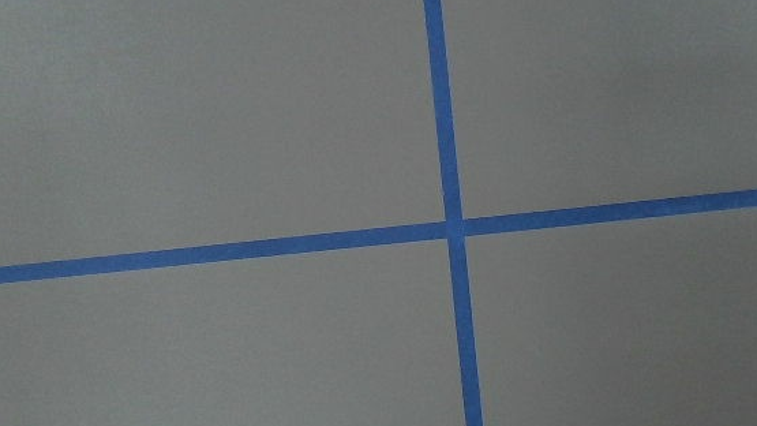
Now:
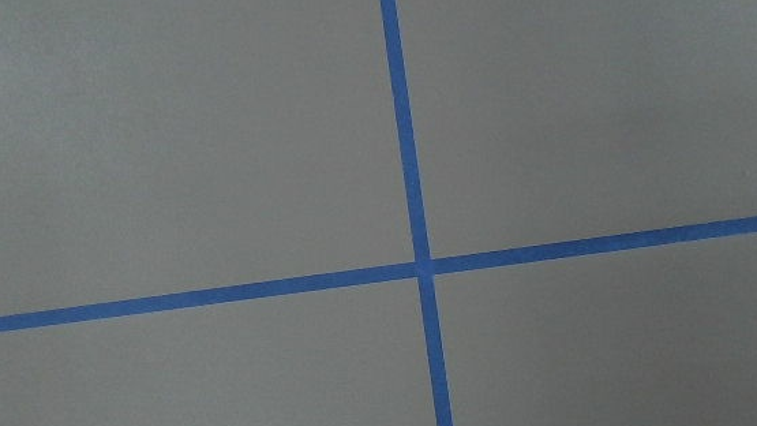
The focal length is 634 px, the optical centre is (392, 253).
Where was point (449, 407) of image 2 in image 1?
[477, 379]
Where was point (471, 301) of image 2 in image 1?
[505, 265]
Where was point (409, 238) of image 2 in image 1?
[440, 195]
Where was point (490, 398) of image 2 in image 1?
[521, 370]
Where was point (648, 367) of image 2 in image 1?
[694, 343]
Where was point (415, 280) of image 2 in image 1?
[444, 241]
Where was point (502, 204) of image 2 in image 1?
[544, 160]
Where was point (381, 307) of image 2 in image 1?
[406, 270]
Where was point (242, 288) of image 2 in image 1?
[254, 245]
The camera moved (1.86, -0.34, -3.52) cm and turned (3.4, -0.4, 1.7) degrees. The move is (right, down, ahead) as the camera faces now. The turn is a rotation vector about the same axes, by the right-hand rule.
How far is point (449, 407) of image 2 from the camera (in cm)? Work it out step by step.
Same point in image 1: (477, 379)
Lens distortion: small
Without the rotation = (477, 379) rotated by (-3.4, 0.4, -1.7) degrees = (487, 416)
Disparity in x = 487 - 449 = 38 px
Pixels from centre = 487 - 392 = 95 px
Depth = (focal length × move right - pixels from centre × move ahead) / disparity = (634 × 1.86 - 95 × (-3.52)) / 38 = (1179.24 - (-334.4)) / 38 = 1513.64 / 38 = 39.8 cm
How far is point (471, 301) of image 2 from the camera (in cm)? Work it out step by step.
Same point in image 1: (505, 265)
Lens distortion: small
Without the rotation = (505, 265) rotated by (-3.4, 0.4, -1.7) degrees = (511, 299)
Disparity in x = 511 - 471 = 40 px
Pixels from centre = 511 - 392 = 119 px
Depth = (focal length × move right - pixels from centre × move ahead) / disparity = (634 × 1.86 - 119 × (-3.52)) / 40 = (1179.24 - (-418.88)) / 40 = 1598.12 / 40 = 40.0 cm
